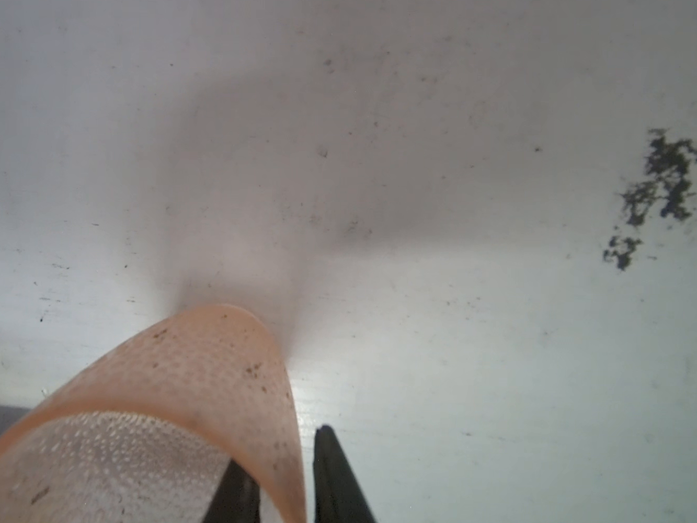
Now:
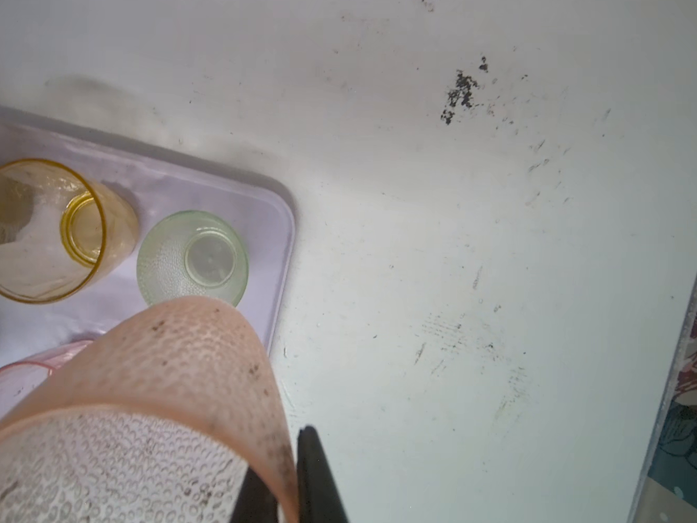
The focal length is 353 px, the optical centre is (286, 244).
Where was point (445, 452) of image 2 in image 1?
out of view
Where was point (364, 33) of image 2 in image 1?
[389, 89]
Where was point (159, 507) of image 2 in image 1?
moved
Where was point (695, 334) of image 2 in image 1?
out of view
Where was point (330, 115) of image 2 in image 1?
[330, 298]
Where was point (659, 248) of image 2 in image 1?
out of view
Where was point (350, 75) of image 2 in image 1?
[366, 200]
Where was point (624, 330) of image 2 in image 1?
out of view
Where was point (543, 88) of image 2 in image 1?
out of view
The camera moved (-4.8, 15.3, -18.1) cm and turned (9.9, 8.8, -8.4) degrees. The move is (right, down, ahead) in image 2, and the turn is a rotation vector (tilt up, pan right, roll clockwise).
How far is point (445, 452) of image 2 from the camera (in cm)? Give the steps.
In image 1: out of view, so can't triangulate
Depth by eye ≈ 33.7 cm
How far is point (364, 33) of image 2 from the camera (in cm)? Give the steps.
In image 1: (389, 89)
Lens distortion: small, but non-square pixels can throw off triangulation
Depth by eye ≈ 31.8 cm
